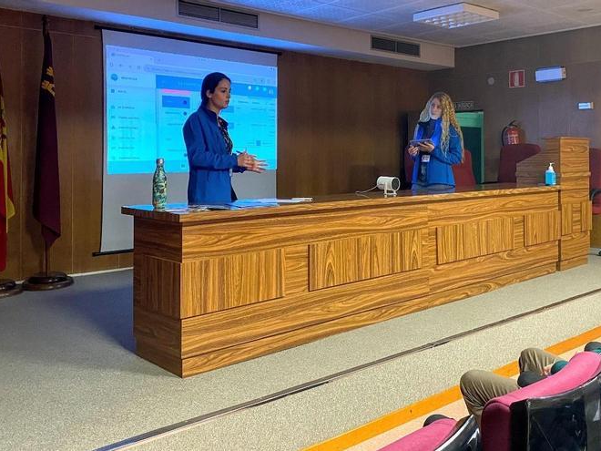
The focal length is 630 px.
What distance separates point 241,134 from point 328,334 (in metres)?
3.49

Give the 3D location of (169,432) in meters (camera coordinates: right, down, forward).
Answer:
(-0.47, 0.74, 2.26)

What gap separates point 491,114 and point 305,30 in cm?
259

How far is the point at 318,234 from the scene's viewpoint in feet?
10.7

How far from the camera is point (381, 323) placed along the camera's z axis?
141 inches

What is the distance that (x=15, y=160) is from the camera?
5.14 m

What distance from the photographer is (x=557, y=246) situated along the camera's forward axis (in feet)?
16.7

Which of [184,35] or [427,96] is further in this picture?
[427,96]

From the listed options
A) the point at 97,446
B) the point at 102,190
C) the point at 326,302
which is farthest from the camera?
the point at 102,190

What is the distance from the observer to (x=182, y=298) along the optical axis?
107 inches

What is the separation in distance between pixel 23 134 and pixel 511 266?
4.00 meters

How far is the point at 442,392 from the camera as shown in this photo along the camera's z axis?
3254 mm

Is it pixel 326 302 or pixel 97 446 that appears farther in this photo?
pixel 326 302

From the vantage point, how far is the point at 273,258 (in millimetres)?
3064

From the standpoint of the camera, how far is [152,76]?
18.8 ft

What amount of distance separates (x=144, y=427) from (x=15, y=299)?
267 cm

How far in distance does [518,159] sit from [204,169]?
156 inches

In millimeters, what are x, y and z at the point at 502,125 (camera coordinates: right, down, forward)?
(2402, -1193, 7356)

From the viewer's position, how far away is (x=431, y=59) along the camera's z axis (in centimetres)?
754

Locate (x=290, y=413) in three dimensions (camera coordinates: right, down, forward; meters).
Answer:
(-0.04, 0.77, 2.59)

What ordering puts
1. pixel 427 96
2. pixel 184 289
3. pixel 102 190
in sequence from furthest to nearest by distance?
pixel 427 96 > pixel 102 190 > pixel 184 289

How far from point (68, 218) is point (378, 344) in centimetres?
334

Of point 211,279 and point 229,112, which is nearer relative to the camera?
point 211,279
